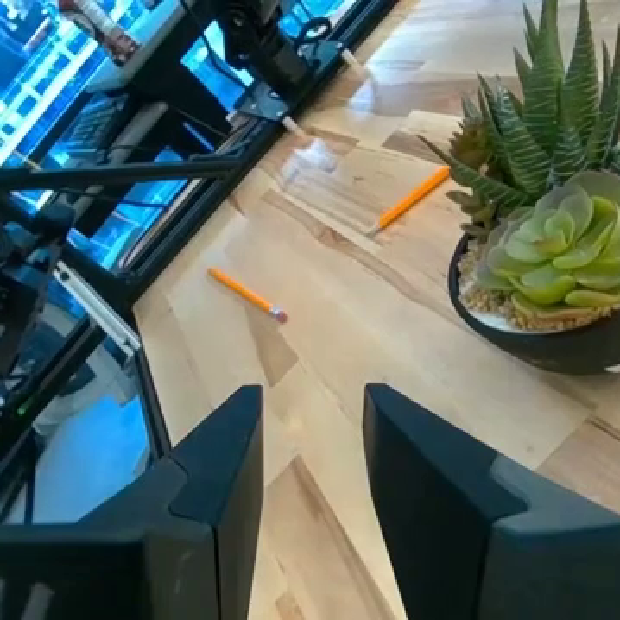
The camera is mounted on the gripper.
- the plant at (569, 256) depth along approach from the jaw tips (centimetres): 10.3
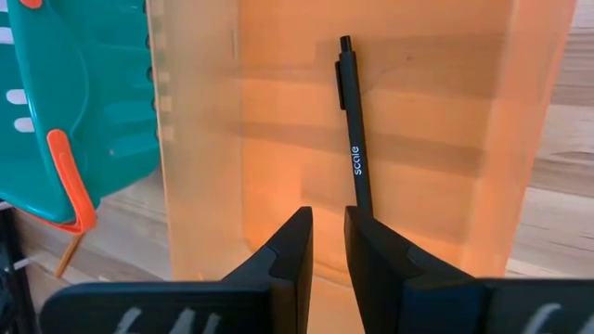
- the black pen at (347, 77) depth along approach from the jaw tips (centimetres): 9.3
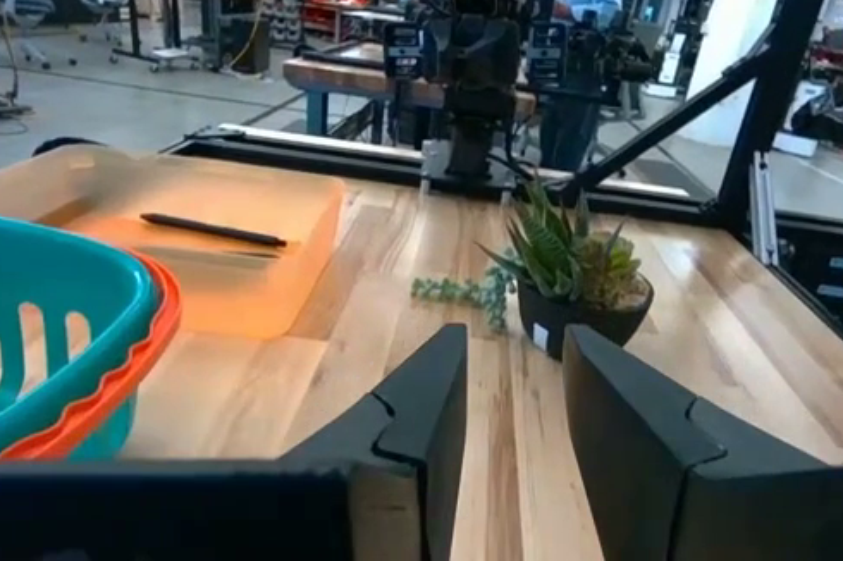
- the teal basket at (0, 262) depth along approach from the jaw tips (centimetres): 17.3
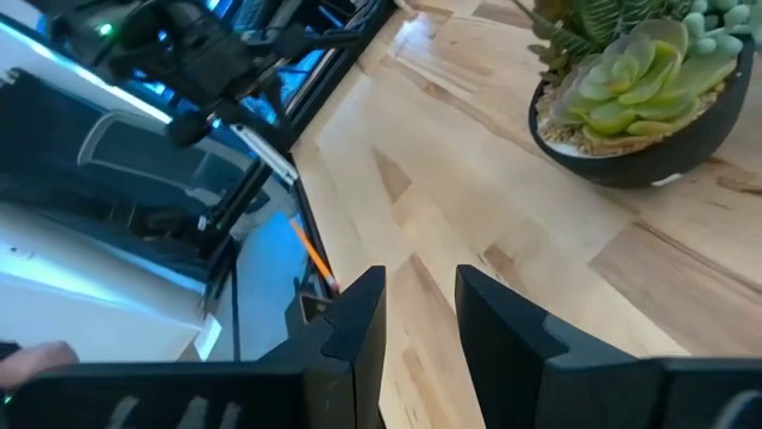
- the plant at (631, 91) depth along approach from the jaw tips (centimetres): 8.8
